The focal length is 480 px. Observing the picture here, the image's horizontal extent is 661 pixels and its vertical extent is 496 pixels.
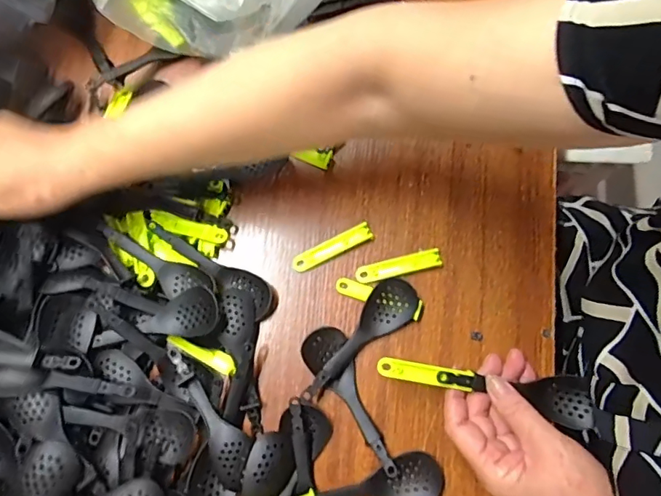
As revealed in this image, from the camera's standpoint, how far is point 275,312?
0.435m

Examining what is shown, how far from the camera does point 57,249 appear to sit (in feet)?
1.400

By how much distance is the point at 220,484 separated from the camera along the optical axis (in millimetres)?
390

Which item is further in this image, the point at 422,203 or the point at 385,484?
the point at 422,203

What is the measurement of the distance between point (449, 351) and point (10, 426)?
0.358 m

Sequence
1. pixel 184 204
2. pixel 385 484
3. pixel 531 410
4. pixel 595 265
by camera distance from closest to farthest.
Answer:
1. pixel 531 410
2. pixel 385 484
3. pixel 184 204
4. pixel 595 265

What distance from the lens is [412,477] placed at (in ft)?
1.294

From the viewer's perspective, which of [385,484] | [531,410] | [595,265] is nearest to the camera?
[531,410]

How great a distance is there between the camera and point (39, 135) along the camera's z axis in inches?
14.51

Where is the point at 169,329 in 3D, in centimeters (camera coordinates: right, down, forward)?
(-13.7, 6.9, 41.1)

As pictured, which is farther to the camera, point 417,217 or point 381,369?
point 417,217

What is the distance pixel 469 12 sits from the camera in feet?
0.927

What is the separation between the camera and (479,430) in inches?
14.62

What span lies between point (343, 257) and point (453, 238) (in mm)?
103

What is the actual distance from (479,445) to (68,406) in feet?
1.056

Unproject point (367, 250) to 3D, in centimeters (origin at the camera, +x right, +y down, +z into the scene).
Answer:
(3.4, 0.2, 44.0)

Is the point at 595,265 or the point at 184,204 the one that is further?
the point at 595,265

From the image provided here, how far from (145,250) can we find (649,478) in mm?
404

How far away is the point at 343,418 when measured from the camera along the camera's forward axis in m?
0.411

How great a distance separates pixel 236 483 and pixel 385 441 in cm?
12.5

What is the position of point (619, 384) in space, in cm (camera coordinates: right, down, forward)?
(17.4, 8.2, 29.0)

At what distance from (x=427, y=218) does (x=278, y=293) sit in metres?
0.154

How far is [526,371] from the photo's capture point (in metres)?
0.395
